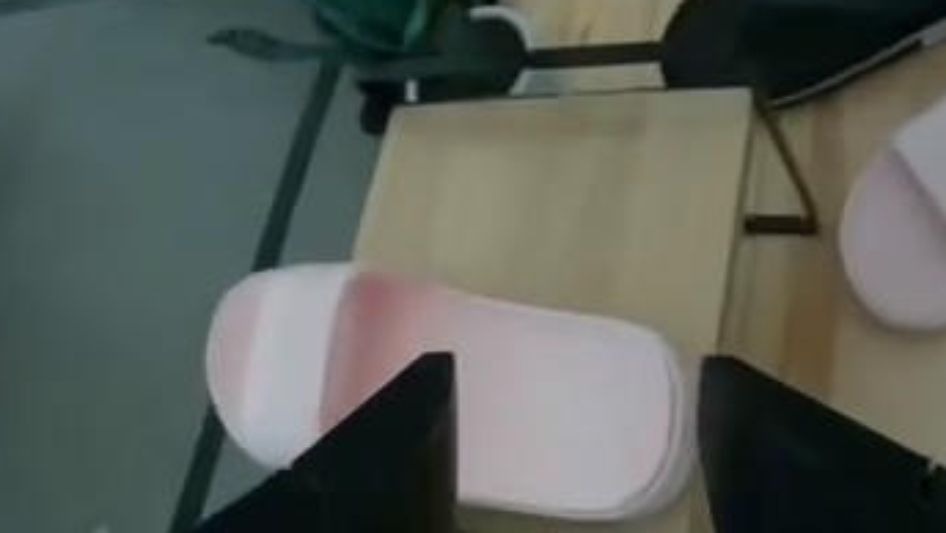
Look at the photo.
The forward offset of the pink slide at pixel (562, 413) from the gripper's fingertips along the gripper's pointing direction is 20.2 centimetres.
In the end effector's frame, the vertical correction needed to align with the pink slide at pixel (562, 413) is 12.0 centimetres down.
